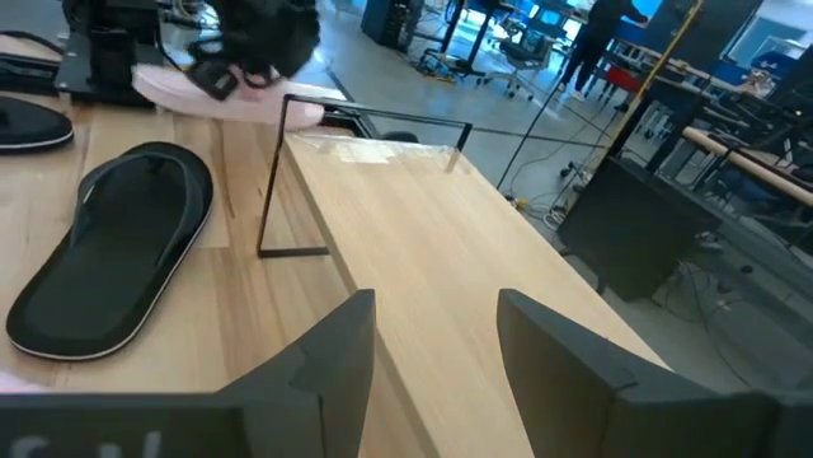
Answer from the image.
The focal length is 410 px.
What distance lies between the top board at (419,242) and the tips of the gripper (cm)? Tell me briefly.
19.9 cm from the fingertips.

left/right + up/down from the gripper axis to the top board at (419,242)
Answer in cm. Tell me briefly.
You'd move 0.1 cm to the right and 5.9 cm down.

